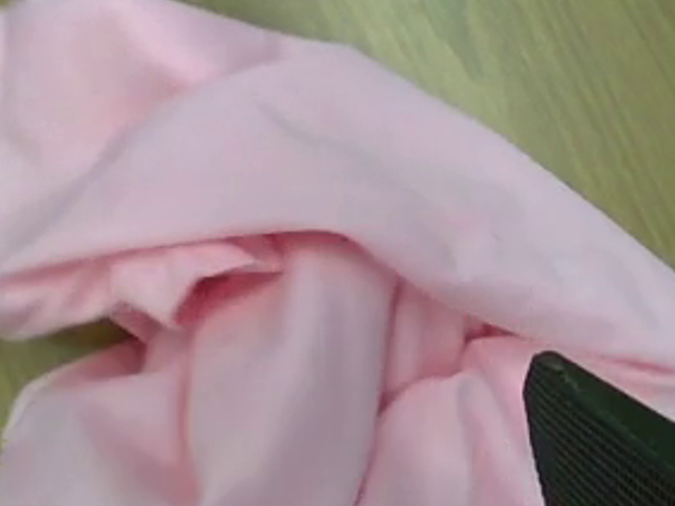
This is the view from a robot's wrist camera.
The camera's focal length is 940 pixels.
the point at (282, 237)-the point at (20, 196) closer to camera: the point at (282, 237)
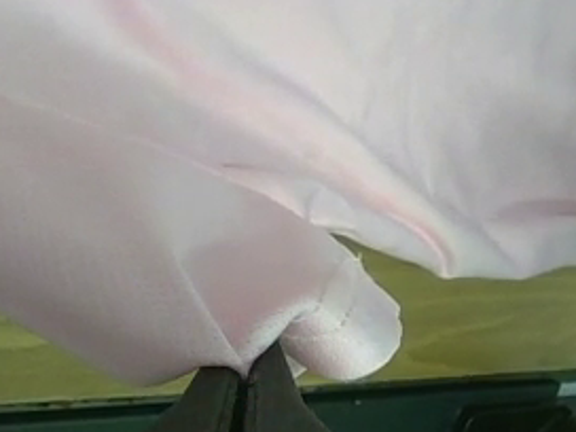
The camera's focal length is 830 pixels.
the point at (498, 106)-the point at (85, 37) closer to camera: the point at (85, 37)
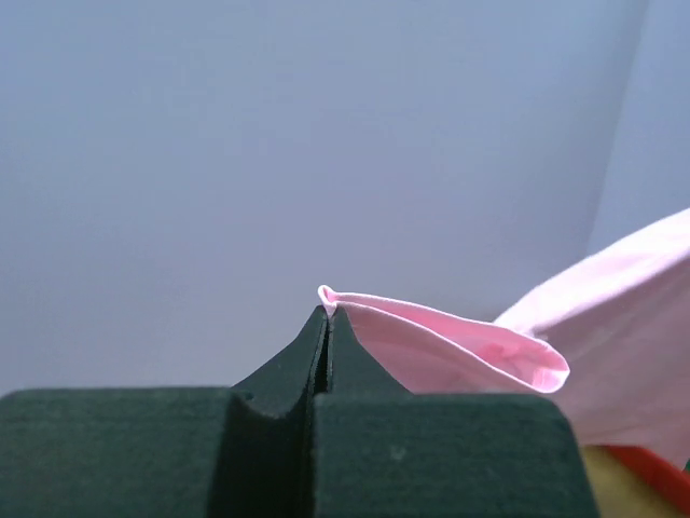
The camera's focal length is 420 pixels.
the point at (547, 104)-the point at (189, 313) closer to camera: the point at (189, 313)
